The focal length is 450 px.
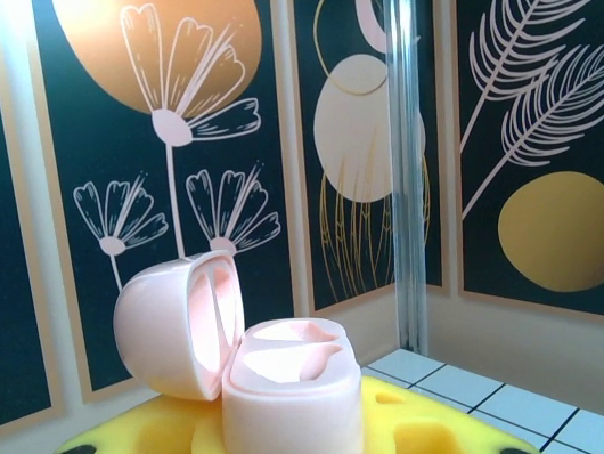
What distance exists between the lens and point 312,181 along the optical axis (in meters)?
0.714

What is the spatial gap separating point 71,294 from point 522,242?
25.42 inches

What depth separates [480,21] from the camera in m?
0.711

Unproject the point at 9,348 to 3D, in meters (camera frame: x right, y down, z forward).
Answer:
(-0.303, 0.126, 0.454)

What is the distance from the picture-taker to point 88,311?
0.504m

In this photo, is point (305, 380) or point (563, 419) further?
point (563, 419)

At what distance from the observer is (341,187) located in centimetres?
75.7

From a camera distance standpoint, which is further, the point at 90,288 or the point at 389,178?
the point at 389,178

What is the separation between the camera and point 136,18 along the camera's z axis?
520 millimetres

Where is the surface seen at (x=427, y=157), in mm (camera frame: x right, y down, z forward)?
(227, -124, 819)

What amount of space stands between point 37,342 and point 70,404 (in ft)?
0.271

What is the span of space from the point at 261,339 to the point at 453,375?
718 millimetres

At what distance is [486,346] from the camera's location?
782 mm

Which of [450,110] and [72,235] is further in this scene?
[450,110]

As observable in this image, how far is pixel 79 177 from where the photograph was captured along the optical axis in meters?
0.490

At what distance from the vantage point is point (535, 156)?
0.681m

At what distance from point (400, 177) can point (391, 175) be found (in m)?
0.017

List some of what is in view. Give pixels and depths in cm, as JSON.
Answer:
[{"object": "pink charging case", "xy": [294, 413], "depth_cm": 5.9}]
